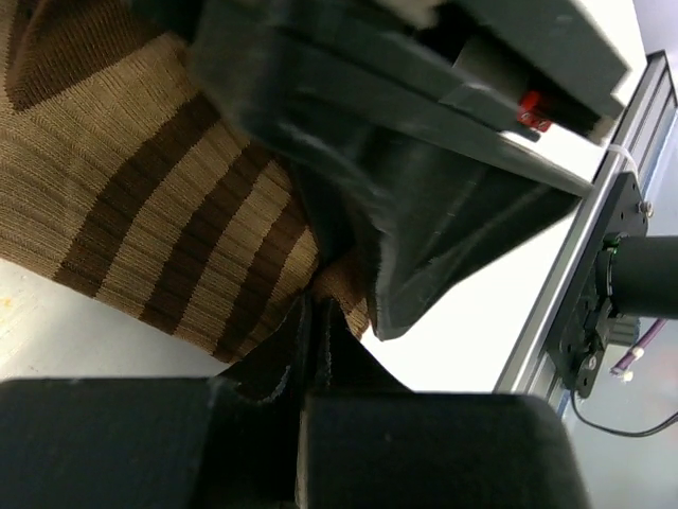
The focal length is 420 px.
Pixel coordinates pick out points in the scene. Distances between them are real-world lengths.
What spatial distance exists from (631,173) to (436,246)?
0.36 metres

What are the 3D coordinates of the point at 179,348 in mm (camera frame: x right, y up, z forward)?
(-52, -30, 135)

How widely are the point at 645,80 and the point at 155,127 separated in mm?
507

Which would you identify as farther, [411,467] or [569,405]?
[569,405]

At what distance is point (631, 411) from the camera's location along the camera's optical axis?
39.6 cm

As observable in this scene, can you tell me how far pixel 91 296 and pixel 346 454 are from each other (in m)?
0.11

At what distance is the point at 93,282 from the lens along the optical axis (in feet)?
0.37

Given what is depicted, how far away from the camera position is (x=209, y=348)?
13.4 cm

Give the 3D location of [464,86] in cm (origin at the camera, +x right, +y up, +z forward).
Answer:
(1.8, 2.4, 5.9)

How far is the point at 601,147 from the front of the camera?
1.156ft

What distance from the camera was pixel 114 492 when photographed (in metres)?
0.03

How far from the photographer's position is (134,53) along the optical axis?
0.378 ft

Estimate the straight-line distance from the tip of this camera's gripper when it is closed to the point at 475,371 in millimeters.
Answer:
133

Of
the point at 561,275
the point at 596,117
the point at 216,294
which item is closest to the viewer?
the point at 596,117

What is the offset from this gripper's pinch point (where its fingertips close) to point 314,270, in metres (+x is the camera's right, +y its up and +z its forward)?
(-0.003, 0.012, 0.009)

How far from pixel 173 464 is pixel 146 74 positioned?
11.9 centimetres

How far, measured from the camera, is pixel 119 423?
32 mm

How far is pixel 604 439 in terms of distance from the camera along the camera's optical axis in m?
0.35

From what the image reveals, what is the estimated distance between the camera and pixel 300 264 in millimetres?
154

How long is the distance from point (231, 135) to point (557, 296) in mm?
257

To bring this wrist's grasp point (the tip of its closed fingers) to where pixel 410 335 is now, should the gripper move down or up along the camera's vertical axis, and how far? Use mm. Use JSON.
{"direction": "down", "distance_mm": 21}

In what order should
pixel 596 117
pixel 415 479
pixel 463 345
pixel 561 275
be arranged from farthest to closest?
pixel 561 275, pixel 463 345, pixel 596 117, pixel 415 479

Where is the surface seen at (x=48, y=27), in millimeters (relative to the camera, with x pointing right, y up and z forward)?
(-72, 57, 103)

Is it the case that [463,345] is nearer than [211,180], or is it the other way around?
[211,180]

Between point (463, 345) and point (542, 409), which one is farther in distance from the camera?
point (463, 345)

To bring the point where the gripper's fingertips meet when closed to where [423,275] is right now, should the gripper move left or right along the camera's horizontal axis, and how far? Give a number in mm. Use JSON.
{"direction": "right", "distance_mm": 30}

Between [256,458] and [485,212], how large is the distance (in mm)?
76
